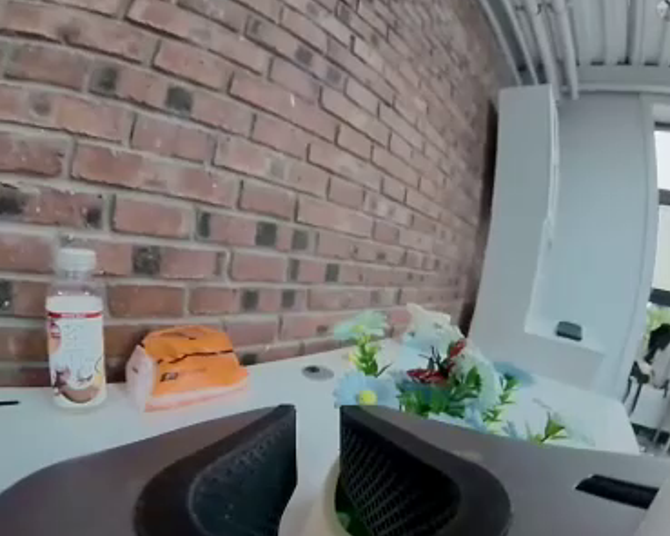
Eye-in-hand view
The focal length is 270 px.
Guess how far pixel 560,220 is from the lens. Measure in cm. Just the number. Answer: 178.5
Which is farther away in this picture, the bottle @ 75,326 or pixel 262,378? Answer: pixel 262,378
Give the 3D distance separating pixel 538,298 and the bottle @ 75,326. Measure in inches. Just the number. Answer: 61.8
